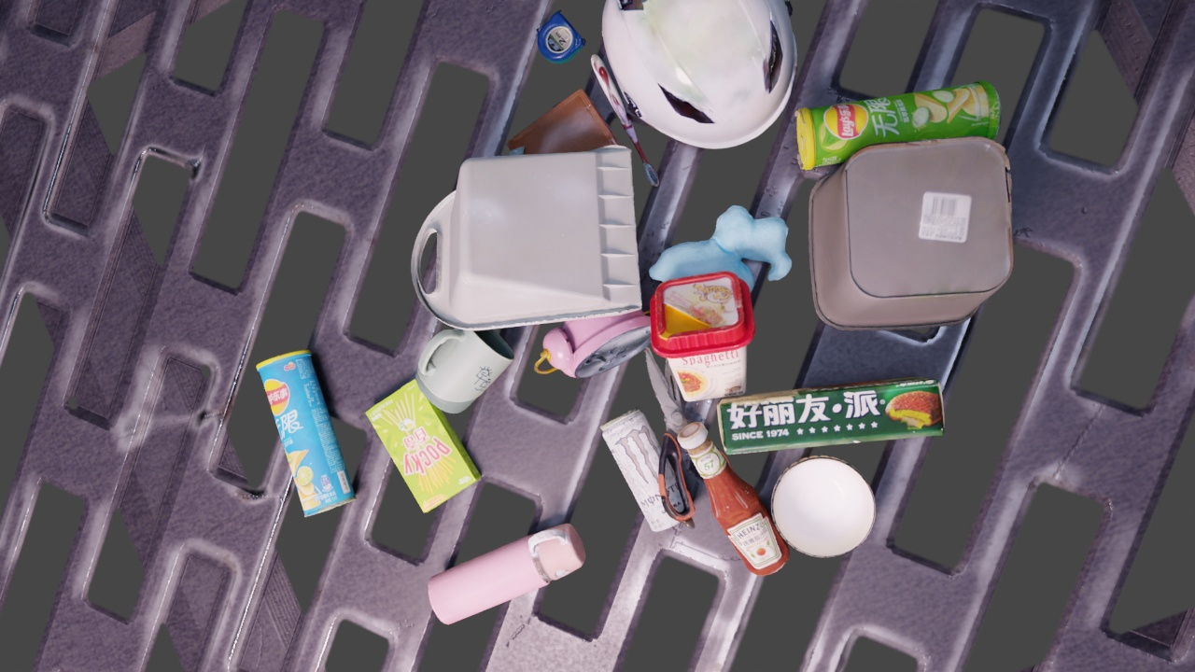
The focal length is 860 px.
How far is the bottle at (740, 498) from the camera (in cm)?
99.9
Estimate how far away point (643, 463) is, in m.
1.024
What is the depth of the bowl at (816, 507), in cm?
101.1
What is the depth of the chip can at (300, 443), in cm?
113.2
